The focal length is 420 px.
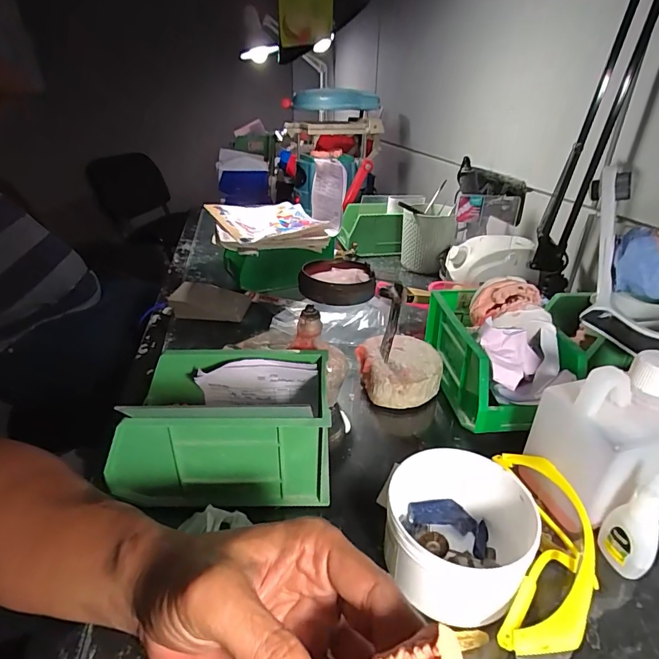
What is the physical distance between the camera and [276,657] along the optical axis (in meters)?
0.153

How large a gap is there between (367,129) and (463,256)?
0.497m

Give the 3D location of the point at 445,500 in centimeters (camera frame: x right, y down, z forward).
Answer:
(9.1, 13.3, 32.7)

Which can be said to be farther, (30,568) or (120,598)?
(30,568)

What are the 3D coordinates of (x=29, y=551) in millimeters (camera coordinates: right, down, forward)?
(-180, 133, 252)

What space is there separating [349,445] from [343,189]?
43.6 cm

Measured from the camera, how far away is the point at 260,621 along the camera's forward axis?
0.160 m

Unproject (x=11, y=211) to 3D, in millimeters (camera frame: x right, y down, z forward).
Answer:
(-695, -259, 918)

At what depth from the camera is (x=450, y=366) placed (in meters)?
0.453

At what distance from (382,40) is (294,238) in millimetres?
881

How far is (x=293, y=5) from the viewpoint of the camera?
0.579 metres

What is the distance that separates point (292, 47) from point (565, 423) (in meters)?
0.637

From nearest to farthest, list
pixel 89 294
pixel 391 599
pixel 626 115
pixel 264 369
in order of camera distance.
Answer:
1. pixel 391 599
2. pixel 264 369
3. pixel 626 115
4. pixel 89 294

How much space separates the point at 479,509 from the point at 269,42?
193.0cm

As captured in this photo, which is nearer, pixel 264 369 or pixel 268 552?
pixel 268 552

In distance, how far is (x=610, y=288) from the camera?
1.312ft

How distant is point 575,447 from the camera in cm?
30.0

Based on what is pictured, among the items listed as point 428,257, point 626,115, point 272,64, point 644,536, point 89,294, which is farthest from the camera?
point 272,64

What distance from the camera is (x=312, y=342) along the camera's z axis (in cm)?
40.9

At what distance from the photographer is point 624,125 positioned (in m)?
0.552

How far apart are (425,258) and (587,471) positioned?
527 millimetres

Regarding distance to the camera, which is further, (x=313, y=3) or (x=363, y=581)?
(x=313, y=3)

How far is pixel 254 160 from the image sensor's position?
1396mm
